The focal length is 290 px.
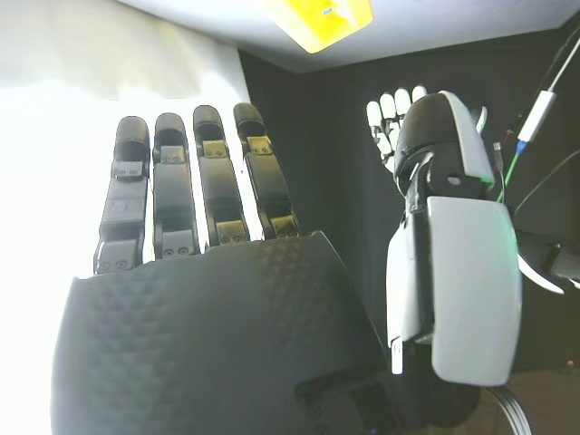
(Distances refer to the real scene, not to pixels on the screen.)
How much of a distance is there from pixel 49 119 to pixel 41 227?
136 mm

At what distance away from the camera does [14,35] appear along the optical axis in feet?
1.027

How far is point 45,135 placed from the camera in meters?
0.338

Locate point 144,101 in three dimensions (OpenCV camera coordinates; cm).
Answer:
(-23.0, -20.8, 44.2)

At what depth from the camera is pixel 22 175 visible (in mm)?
318

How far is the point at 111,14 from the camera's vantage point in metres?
0.406

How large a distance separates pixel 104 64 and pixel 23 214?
0.778 ft

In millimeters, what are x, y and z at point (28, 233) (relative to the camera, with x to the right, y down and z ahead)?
(-307, 0, 321)

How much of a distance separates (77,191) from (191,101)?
0.843 ft

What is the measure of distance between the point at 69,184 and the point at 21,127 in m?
0.080

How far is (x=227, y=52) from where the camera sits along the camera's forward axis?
1.945 ft

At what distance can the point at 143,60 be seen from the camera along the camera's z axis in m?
0.444

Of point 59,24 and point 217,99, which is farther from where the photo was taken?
point 217,99

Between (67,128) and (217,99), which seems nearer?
(67,128)

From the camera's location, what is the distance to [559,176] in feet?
1.795

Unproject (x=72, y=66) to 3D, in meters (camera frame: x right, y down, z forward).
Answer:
(-0.291, -0.222, 0.363)

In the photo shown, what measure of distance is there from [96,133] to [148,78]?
13.3 centimetres

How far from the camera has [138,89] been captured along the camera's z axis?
0.434 m

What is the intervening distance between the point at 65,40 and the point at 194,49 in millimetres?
223

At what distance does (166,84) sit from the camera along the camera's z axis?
47.4 centimetres
